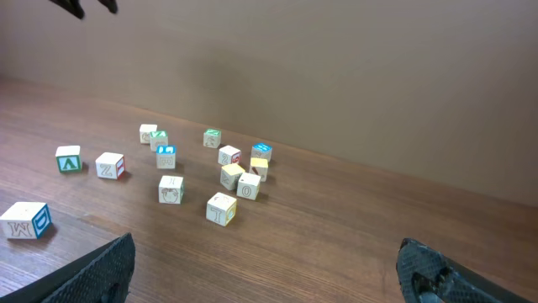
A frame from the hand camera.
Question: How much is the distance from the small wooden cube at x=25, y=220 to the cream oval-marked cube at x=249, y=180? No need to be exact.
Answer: Approximately 27cm.

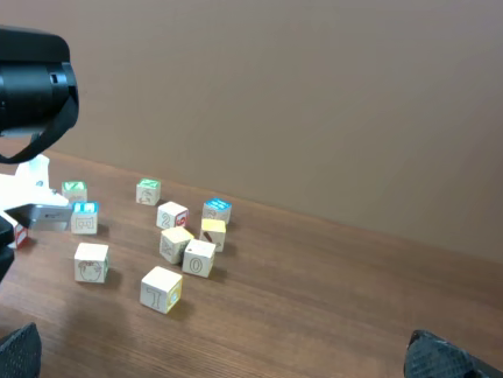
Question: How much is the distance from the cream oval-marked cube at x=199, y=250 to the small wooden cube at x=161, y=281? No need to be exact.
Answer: Approximately 7cm.

